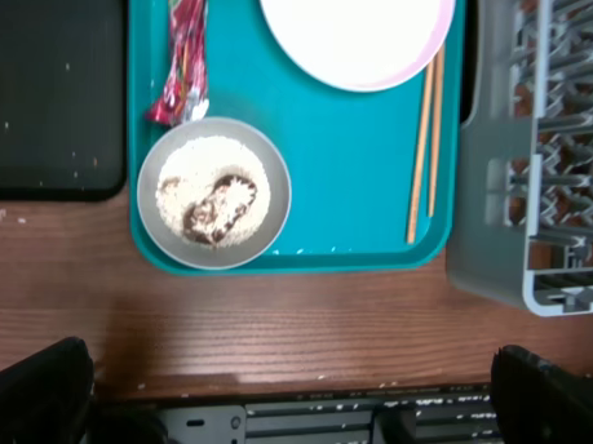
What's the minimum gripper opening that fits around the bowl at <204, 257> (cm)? My estimate is 12.1 centimeters.
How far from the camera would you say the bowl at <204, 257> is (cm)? It's 34.4 centimeters away.
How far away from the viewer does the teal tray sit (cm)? Depth: 39.8 centimeters.
